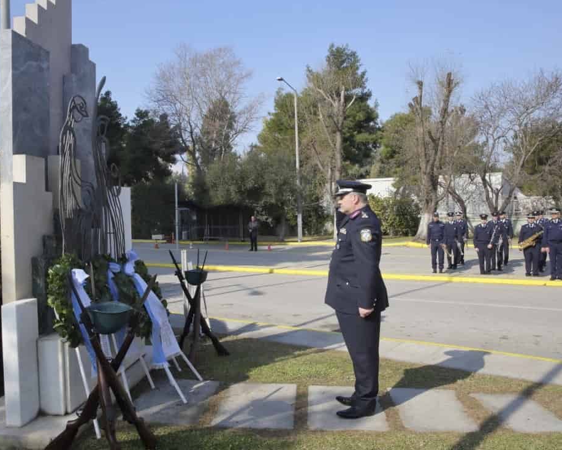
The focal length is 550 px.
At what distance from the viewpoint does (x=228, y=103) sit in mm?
41049

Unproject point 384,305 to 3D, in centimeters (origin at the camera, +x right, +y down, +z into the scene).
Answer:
(89, 69, 472)

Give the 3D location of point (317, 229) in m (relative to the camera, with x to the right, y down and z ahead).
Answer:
(2.42, 0.30, 36.63)

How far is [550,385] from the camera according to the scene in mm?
5580

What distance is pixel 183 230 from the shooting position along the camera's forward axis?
110 feet

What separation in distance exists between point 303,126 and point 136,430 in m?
42.3

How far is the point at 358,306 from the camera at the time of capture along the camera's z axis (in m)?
4.61

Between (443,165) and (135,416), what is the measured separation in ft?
102

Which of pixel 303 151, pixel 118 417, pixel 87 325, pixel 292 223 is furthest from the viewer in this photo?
pixel 303 151

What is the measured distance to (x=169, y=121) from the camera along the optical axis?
40507mm

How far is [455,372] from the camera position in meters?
6.01

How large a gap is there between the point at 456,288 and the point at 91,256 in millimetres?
10015

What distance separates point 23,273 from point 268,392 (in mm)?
2444

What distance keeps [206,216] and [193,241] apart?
209cm

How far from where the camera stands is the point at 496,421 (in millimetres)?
4512

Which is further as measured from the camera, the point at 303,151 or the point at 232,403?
the point at 303,151

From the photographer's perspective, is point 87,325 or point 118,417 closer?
point 87,325

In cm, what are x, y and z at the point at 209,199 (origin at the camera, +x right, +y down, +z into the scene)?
(-415, -147, 3156)

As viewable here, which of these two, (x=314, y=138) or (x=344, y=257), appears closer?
(x=344, y=257)

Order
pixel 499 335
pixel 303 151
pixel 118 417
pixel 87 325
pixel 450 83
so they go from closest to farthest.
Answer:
pixel 87 325
pixel 118 417
pixel 499 335
pixel 450 83
pixel 303 151

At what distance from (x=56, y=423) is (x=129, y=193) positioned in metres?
3.36

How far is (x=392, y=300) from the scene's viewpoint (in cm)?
1135

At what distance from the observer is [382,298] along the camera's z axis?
469cm
